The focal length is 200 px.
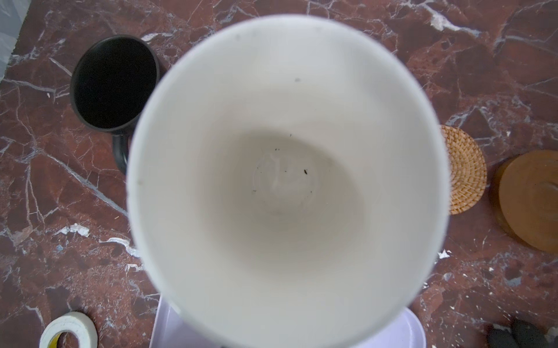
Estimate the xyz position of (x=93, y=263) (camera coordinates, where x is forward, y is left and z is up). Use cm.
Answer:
(27.4, 24.8, -11.5)

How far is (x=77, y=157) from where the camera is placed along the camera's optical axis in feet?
0.98

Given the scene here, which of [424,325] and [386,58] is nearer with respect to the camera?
[386,58]

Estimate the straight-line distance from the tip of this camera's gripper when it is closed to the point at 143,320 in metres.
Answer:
0.27

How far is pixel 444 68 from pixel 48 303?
2.040 feet

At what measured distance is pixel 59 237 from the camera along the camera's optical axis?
0.28 m

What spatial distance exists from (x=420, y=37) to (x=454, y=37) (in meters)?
0.04

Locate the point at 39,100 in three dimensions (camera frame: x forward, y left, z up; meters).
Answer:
(0.320, 0.378, 0.116)

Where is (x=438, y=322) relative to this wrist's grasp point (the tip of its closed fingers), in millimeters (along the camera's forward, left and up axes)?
(132, -194, -109)

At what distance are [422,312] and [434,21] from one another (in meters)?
0.36

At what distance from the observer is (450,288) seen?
23.0 cm

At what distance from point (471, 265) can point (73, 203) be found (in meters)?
0.53

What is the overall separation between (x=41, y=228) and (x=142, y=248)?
1.278ft

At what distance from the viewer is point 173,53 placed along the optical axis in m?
0.31

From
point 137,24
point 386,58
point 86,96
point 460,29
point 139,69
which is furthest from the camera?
point 137,24

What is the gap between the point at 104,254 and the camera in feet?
0.90

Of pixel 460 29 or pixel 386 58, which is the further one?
pixel 460 29

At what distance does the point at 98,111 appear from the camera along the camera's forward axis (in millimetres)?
200

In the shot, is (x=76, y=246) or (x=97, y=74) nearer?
(x=97, y=74)

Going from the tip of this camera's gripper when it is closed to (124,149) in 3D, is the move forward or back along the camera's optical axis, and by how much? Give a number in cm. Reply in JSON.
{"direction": "forward", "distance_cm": 9.3}

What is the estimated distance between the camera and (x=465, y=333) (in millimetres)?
223

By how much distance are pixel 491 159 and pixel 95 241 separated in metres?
0.54

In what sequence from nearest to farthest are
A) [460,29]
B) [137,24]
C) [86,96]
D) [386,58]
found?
[386,58] → [86,96] → [460,29] → [137,24]

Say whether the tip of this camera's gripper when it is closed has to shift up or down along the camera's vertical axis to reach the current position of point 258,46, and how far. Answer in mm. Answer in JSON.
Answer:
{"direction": "up", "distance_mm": 83}

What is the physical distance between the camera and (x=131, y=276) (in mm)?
266

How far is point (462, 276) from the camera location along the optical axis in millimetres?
230

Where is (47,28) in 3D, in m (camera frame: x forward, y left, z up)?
(0.339, 0.386, 0.238)
